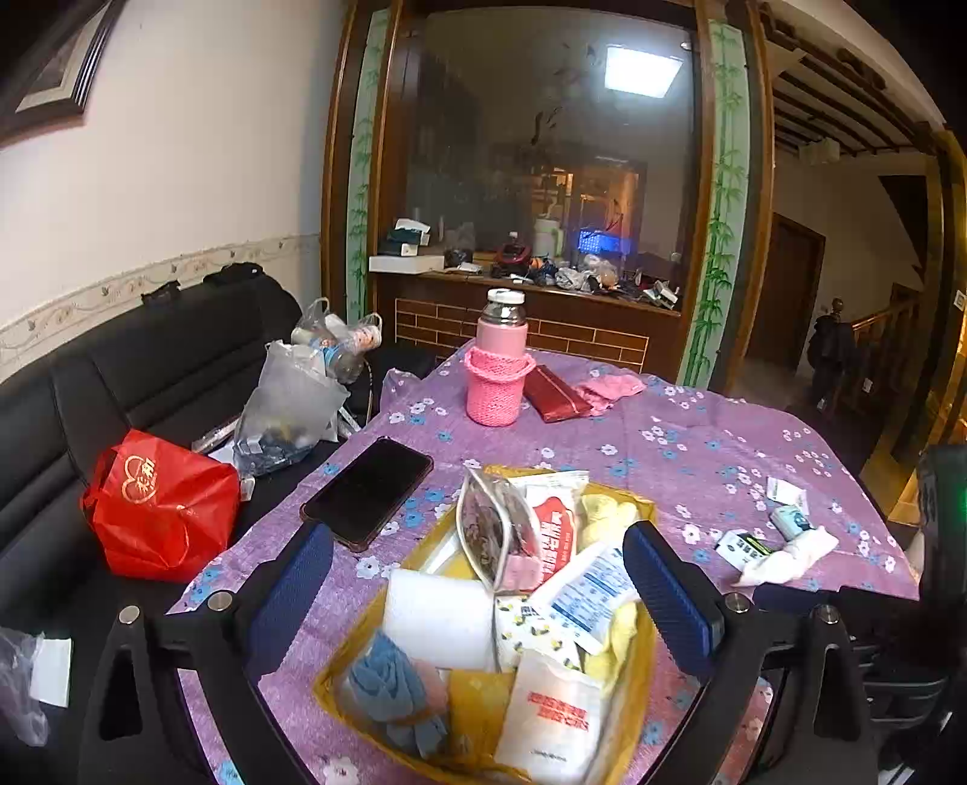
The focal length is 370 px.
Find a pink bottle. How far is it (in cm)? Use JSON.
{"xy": [501, 325], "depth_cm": 46.4}
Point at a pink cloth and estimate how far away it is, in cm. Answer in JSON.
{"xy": [602, 390], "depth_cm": 59.3}
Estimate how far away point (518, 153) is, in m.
1.166
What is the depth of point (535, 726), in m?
0.154
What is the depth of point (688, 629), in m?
0.064
